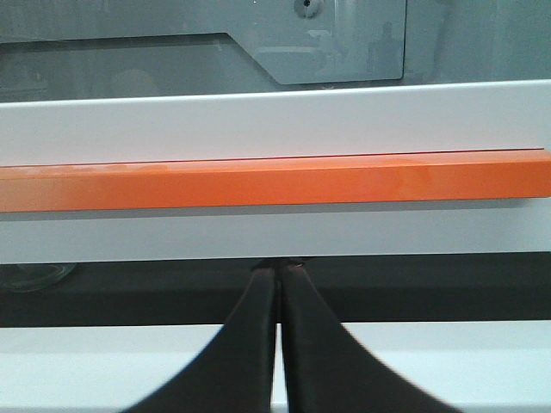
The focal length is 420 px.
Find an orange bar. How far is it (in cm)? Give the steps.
Position in the image: (275, 179)
Edge pixels: (274, 158), (276, 204)
Size in the image = √((276 - 274)² + (204 - 158)²) = 46 px
Real size ≈ 2.7 cm
Distance = focal length · real size / size in the image = 420 · 2.7 / 46 = 24.7 cm
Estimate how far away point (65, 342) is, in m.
0.27
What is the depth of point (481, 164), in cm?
22.3
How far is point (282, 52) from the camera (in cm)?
91.2
